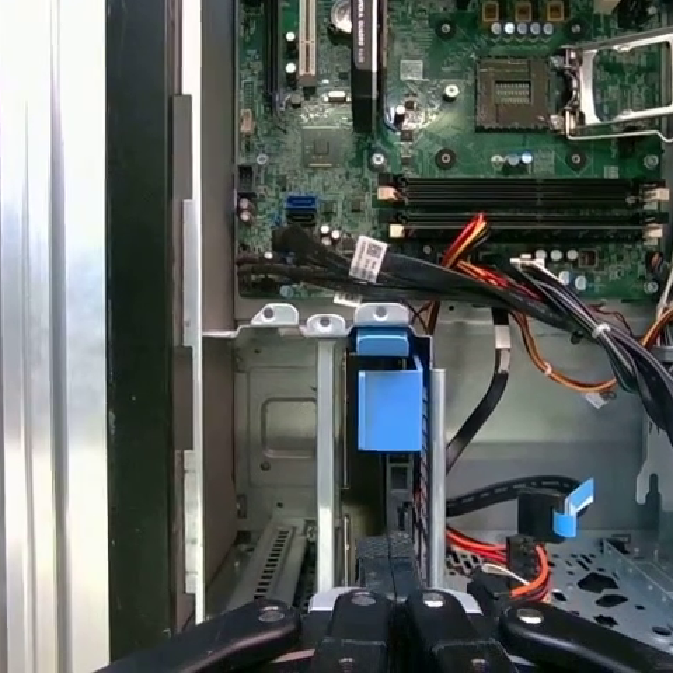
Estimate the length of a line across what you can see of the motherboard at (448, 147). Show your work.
Actual size ≈ 24.3 cm
Opposite edges: (238, 146), (661, 150)
Apparent size = √((661 − 238)² + (150 − 146)²) = 423 px
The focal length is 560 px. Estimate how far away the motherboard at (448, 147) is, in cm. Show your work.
Distance from the camera = focal length × actual size ÷ apparent size = 560 × 24.3 ÷ 423 = 32.2 cm
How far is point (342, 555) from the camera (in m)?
0.19
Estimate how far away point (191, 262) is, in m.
0.17
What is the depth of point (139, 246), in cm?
16.2
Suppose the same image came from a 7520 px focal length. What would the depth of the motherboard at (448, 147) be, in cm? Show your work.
Distance from the camera = focal length × actual size ÷ apparent size = 7520 × 24.3 ÷ 423 = 432.0 cm
